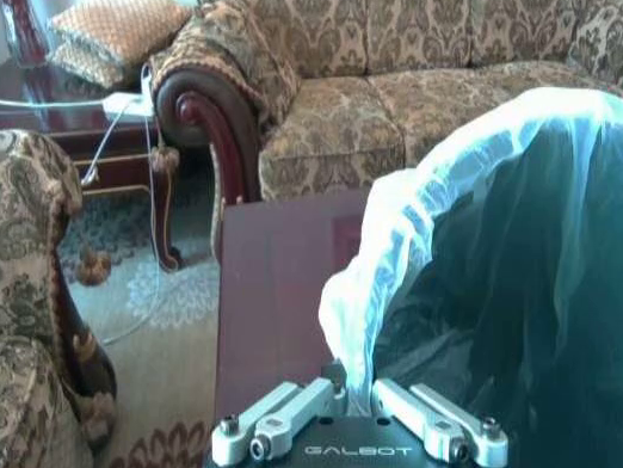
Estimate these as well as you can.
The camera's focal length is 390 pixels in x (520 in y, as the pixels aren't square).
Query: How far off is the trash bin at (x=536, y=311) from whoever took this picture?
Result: 26.5 centimeters
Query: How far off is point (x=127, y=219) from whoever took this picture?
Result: 185.3 centimeters
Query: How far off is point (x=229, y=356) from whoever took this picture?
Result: 64.6 centimeters
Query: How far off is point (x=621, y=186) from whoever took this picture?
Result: 19.8 centimeters
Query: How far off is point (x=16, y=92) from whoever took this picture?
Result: 154.9 centimeters
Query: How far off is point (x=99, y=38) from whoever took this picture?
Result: 147.8 centimeters
